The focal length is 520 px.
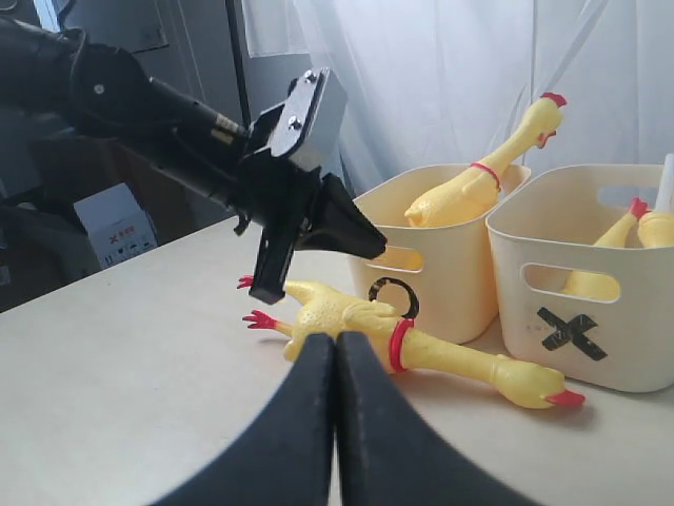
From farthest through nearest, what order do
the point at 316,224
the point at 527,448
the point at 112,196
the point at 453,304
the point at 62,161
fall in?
the point at 62,161 > the point at 112,196 > the point at 453,304 > the point at 527,448 > the point at 316,224

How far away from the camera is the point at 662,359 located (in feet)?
1.426

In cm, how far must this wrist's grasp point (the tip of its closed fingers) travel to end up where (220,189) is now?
25.1

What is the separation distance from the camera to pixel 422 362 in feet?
1.596

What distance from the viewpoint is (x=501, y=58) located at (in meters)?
0.806

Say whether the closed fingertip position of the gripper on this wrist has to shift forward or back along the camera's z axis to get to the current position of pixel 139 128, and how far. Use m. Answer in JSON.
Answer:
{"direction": "forward", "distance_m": 0.200}

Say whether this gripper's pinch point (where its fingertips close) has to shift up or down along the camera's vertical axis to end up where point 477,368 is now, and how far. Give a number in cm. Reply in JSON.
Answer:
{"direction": "down", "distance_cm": 9.2}

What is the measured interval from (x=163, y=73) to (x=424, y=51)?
1.399 metres

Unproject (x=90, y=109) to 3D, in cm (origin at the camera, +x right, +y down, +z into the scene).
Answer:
(-14.1, -7.0, 30.2)

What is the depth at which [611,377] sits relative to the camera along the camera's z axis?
455mm

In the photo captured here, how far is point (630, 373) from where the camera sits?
0.445 metres

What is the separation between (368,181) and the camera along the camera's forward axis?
1250 millimetres

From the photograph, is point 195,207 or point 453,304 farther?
point 195,207

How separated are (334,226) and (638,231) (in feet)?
1.158

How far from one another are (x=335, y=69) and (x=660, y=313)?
876mm

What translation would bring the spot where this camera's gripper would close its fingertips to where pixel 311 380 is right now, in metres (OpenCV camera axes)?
(-0.004, -0.005, -0.027)

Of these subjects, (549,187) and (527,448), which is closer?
(527,448)

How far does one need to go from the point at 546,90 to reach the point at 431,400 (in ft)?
1.689

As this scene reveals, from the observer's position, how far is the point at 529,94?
794 mm

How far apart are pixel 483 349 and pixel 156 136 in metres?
0.393

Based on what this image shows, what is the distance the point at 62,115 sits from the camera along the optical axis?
306 mm

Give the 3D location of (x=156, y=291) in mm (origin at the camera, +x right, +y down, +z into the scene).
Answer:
(-288, 98, 838)

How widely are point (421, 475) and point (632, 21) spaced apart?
76.0 centimetres

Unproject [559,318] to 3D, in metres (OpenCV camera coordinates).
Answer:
(0.198, 0.078, 0.461)

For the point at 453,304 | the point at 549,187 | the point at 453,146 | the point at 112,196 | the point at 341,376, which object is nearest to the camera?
the point at 341,376

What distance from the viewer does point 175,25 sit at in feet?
6.069

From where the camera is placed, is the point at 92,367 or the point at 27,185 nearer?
the point at 92,367
